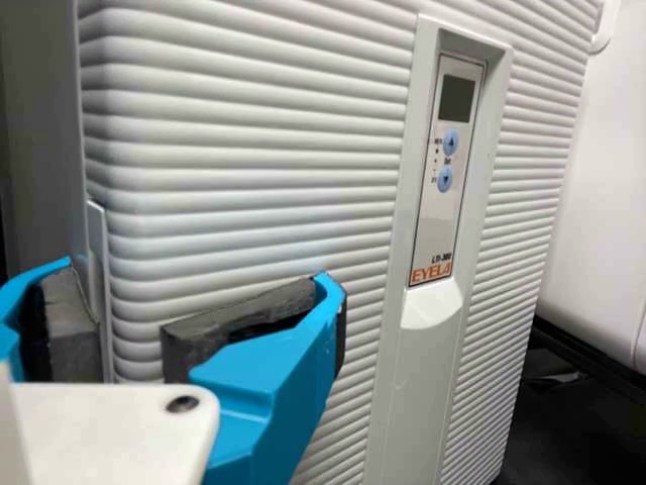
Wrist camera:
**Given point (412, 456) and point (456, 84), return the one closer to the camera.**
point (456, 84)

